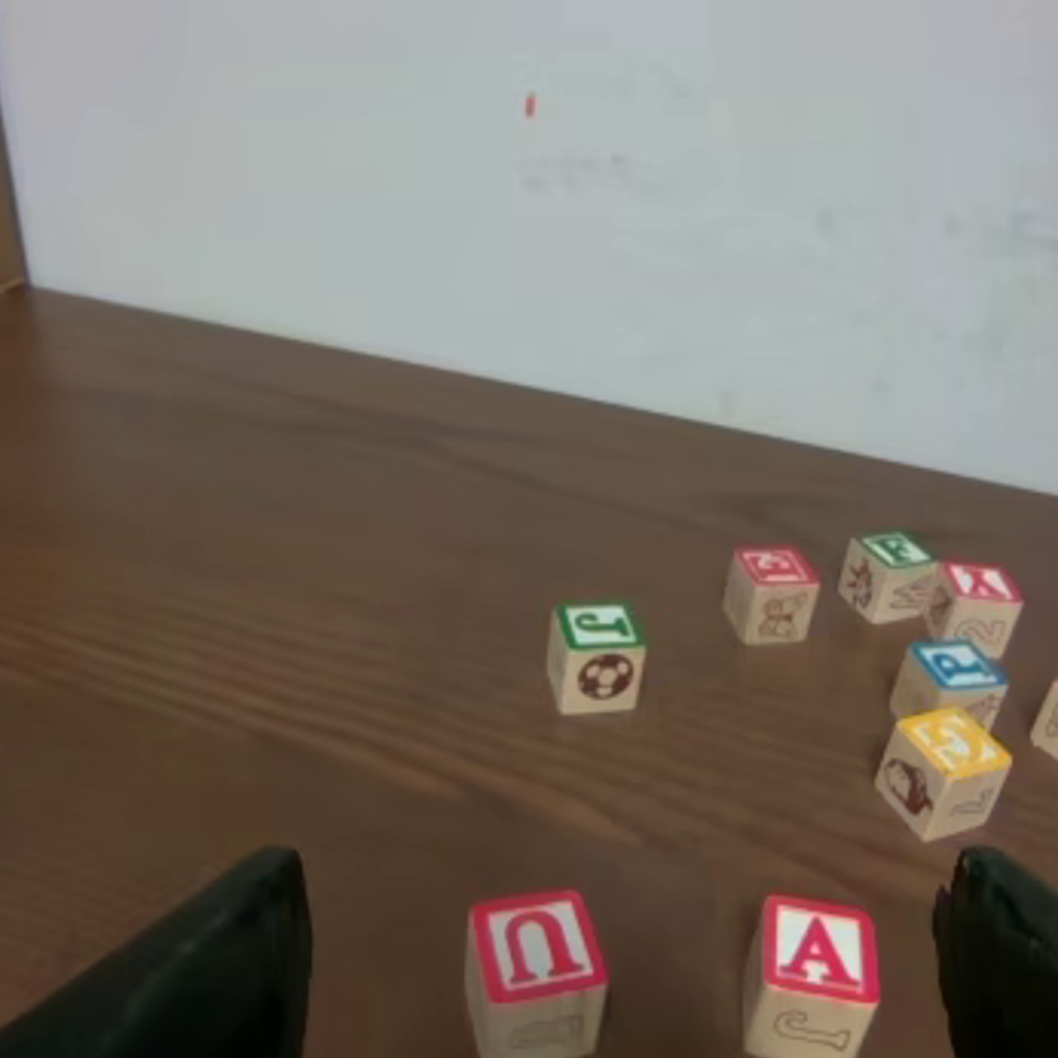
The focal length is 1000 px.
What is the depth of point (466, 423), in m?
0.588
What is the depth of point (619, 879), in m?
0.311
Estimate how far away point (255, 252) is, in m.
0.654
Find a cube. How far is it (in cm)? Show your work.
Pixel: (817, 980)
Endpoints: (751, 974), (877, 995)
Span in pixels = sqrt((877 - 751)^2 + (995 - 974)^2) = 128 px
Real span: about 3.2 cm
Depth = focal length * real span / span in pixels = 1000 * 3.2 / 128 = 25.0 cm
